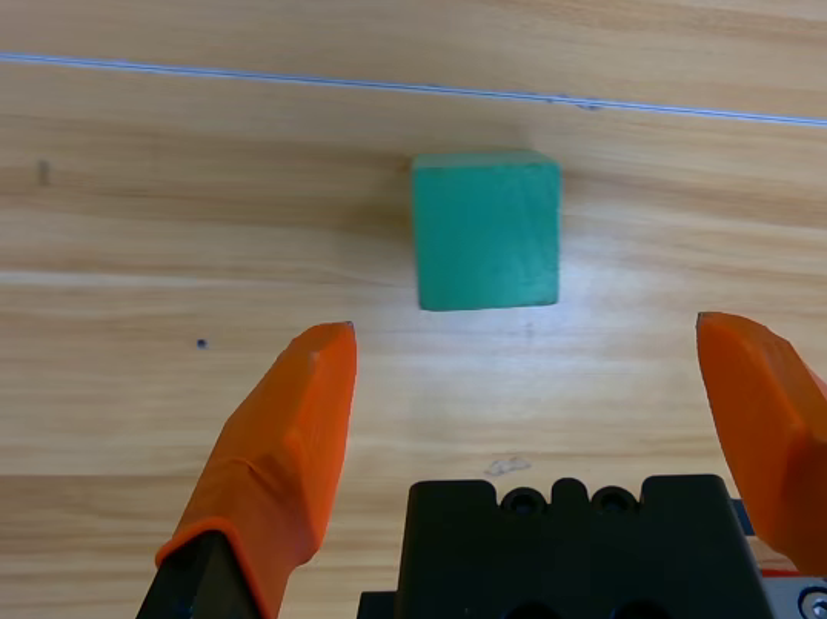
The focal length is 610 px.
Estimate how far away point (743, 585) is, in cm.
6.3
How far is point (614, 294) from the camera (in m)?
0.218
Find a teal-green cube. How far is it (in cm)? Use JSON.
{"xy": [486, 231], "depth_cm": 16.3}
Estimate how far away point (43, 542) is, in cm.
22.8
